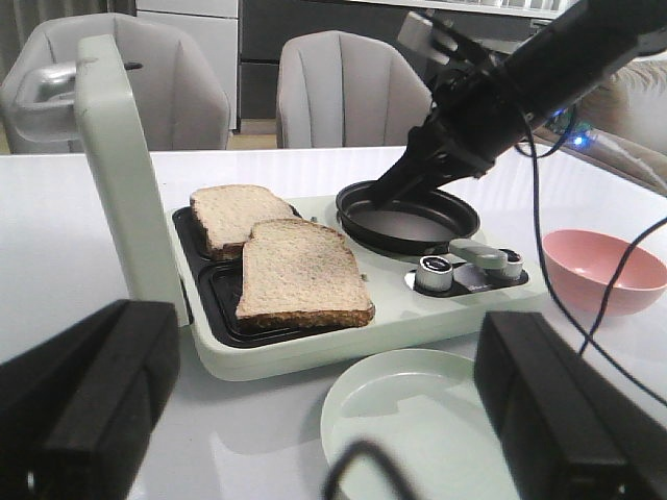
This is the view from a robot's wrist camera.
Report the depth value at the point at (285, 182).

82 centimeters

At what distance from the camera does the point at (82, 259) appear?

56 centimeters

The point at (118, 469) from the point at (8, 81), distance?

123 centimeters

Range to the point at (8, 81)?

107 centimeters

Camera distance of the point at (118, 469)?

8 centimeters

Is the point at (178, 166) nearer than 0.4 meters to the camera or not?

No

